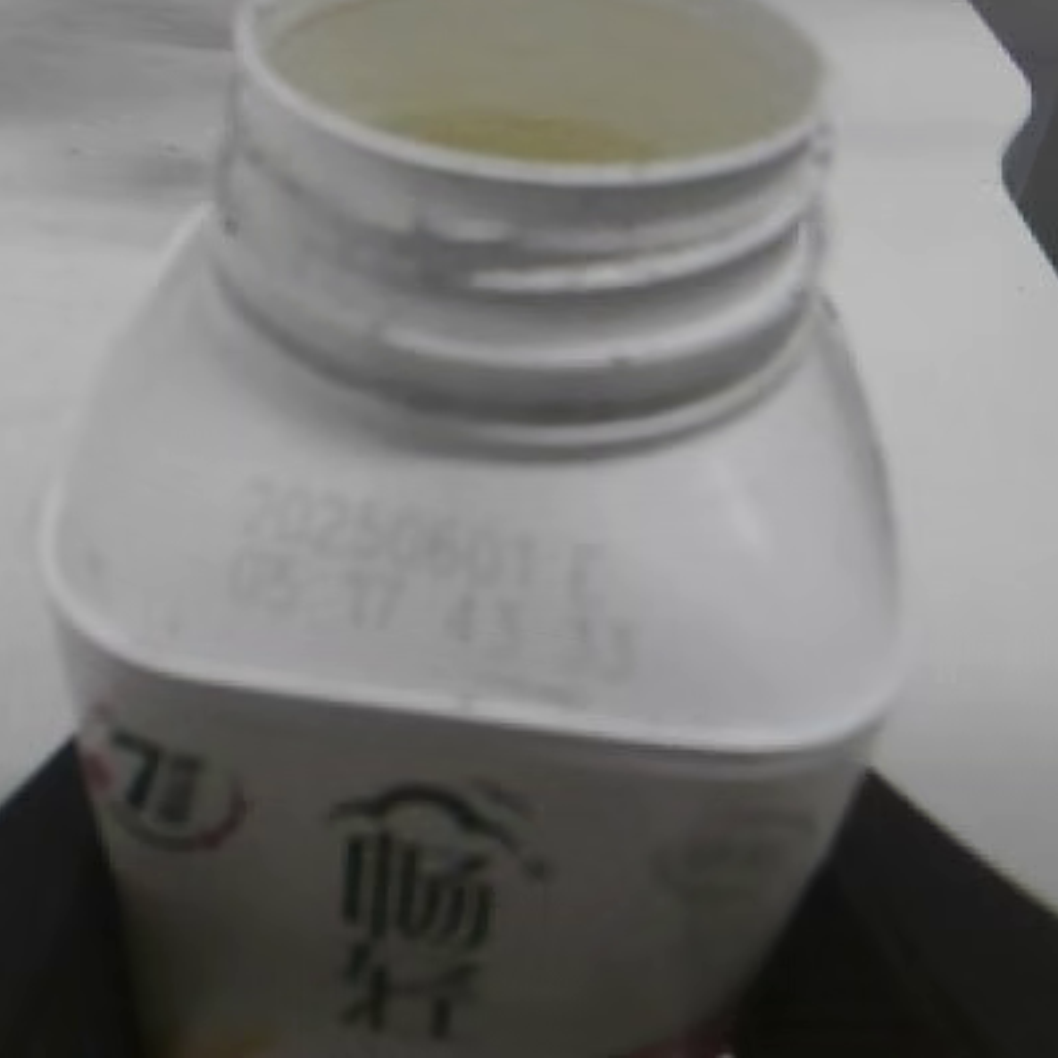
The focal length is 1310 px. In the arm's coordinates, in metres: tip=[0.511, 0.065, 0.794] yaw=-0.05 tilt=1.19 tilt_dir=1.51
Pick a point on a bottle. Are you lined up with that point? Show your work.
Bottle: pixel (357, 743)
Spot straight below the gripper: (429, 963)
Offset right in the picture ≈ -0.007 m
Offset up in the picture ≈ -0.022 m (measured in the arm's xy plane; from this camera angle, the point appears above the landing spot)
Picture right, in the arm's axes = (cos(yaw), sin(yaw)) = (cos(-0.05), sin(-0.05)) = (0.999, -0.050)
Picture up, in the arm's axes = (-sin(yaw), cos(yaw)) = (0.050, 0.999)
Move = offset right · picture right + offset up · picture up = -0.007 · (0.999, -0.050) + (-0.022) · (0.050, 0.999) = (-0.008, -0.022) m
Target = tip + move = (0.511, 0.065) + (-0.008, -0.022) = (0.503, 0.043) m
Distance to move = √((-0.008)² + (-0.022)²) = 0.023 m
Lined up (within 0.02 m)? 0.023 ≥ 0.02, so no
